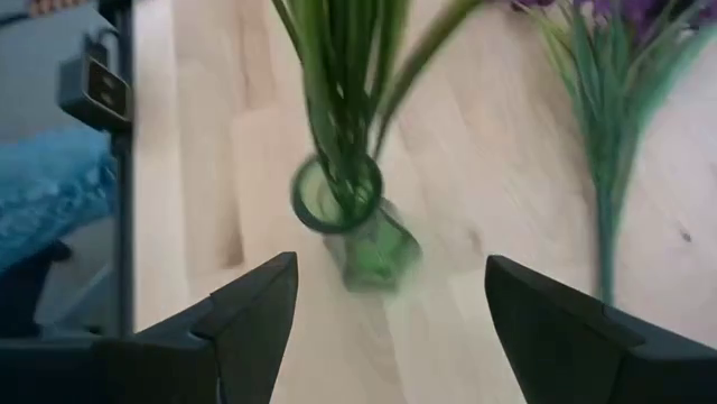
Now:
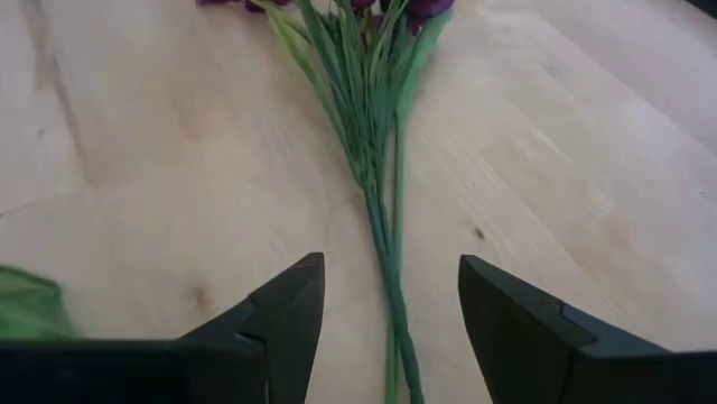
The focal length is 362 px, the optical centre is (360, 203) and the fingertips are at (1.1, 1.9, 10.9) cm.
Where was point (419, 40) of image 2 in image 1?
[679, 55]
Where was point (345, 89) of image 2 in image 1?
[597, 103]
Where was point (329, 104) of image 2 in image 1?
[582, 117]
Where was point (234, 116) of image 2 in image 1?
[498, 111]
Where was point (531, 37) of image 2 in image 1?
out of view
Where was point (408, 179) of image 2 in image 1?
[635, 186]
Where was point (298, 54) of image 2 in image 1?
[565, 75]
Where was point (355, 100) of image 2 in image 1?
[606, 115]
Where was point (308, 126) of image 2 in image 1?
[555, 127]
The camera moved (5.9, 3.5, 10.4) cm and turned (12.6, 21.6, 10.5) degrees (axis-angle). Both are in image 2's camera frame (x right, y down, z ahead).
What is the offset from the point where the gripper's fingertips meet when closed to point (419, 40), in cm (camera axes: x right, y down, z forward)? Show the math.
Match in image 1: (679, 55)
Lens distortion: small
With the camera's turn undone = (679, 55) rotated by (-12.6, -21.6, -10.5) degrees = (463, 130)
Disparity in y = 130 - 40 = 90 px
Pixels from centre = 130 - 203 = -73 px
Depth = (focal length · move down - pixels from centre · move ahead) / disparity = (362 · 3.5 - (-73) · 10.4) / 90 = (1267 - (-759.2)) / 90 = 2026.2 / 90 = 22.5 cm
Right of the camera = (x - centre x) · depth / focal length = (419 - 360) · 22.5 / 362 = 3.7 cm
Down from the camera = (y - centre y) · depth / focal length = (40 - 203) · 22.5 / 362 = -10.1 cm
From the fingertips = (right, down, depth) - fingertips = (3.7, -10.1, 22.5) - (1.1, 1.9, 10.9) = (2.6, -12.0, 11.6) cm
If I closed now, would that point be between the fingertips? no
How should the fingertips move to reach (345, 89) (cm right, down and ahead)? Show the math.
Match in image 1: (597, 103)
Lens distortion: small
With the camera's turn undone = (597, 103) rotated by (-12.6, -21.6, -10.5) degrees = (419, 170)
Disparity in y = 170 - 89 = 81 px
Pixels from centre = 170 - 203 = -33 px
Depth = (focal length · move down - pixels from centre · move ahead) / disparity = (362 · 3.5 - (-33) · 10.4) / 81 = (1267 - (-343.2)) / 81 = 1610.2 / 81 = 19.9 cm
Right of the camera = (x - centre x) · depth / focal length = (345 - 360) · 19.9 / 362 = -0.8 cm
Down from the camera = (y - centre y) · depth / focal length = (89 - 203) · 19.9 / 362 = -6.3 cm
From the fingertips = (right, down, depth) - fingertips = (-0.8, -6.3, 19.9) - (1.1, 1.9, 10.9) = (-1.9, -8.2, 9.0) cm
If I closed now, would that point be between the fingertips? no
